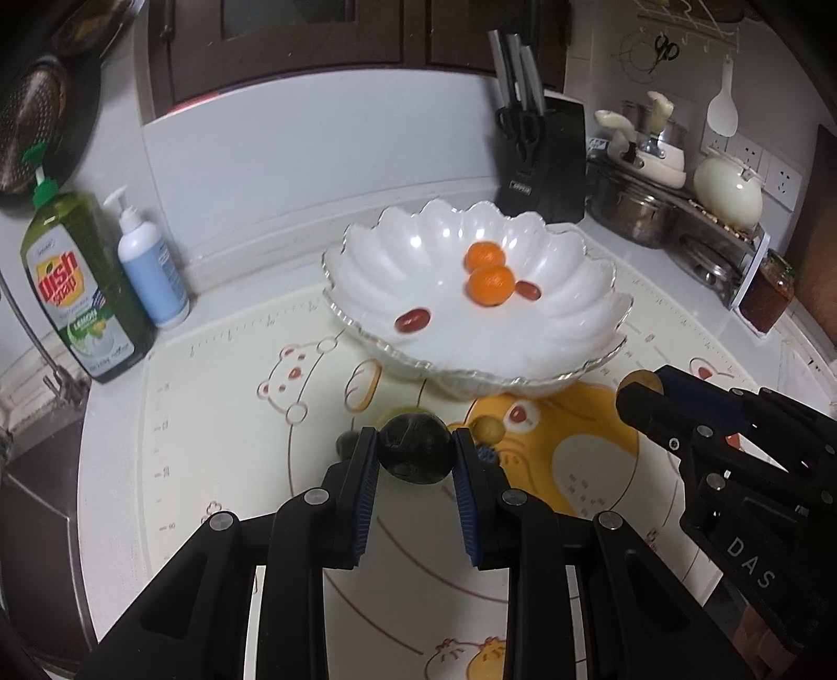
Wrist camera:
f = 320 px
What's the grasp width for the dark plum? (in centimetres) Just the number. 2.7
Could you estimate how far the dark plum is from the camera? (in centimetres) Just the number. 10.6
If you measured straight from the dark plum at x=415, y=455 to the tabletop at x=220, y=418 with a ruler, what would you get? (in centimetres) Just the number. 21.6
